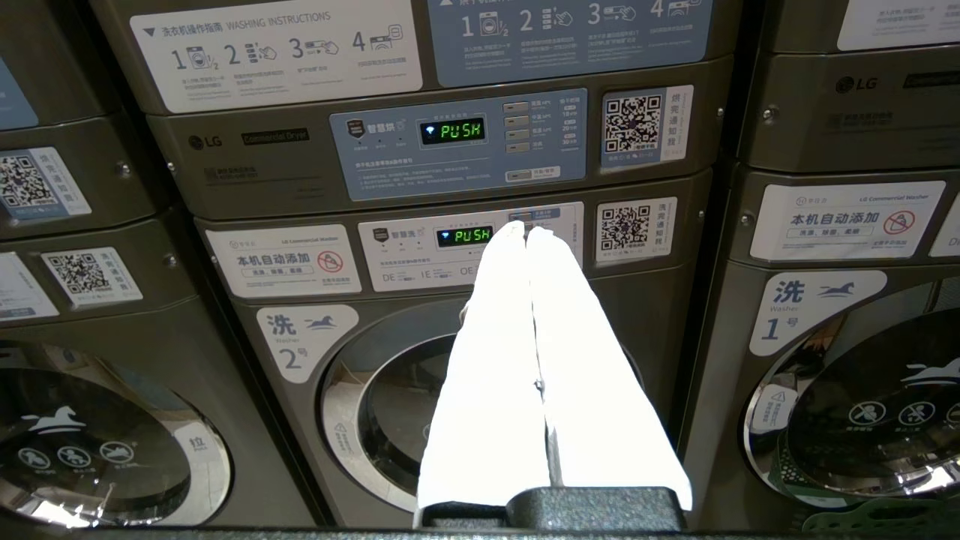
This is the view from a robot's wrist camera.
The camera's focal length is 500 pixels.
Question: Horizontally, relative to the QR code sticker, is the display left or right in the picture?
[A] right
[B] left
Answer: B

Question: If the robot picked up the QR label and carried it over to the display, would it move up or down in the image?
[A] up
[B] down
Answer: A

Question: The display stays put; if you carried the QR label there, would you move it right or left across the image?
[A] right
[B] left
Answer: A

